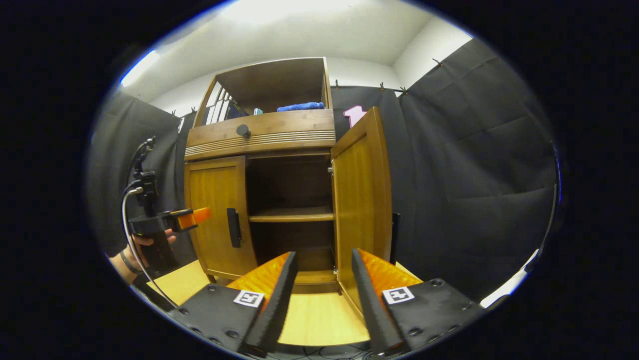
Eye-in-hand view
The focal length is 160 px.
Q: If I'm looking through this camera, how far away is pixel 430,251? Report lengths in m. Roughly is fine.
A: 0.79
Q: Could you figure out which of pixel 278,119 and pixel 354,94 is farther away?
A: pixel 354,94
Q: Point to a wooden cabinet.
A: 259,135
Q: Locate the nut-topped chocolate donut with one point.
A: can't see any nut-topped chocolate donut
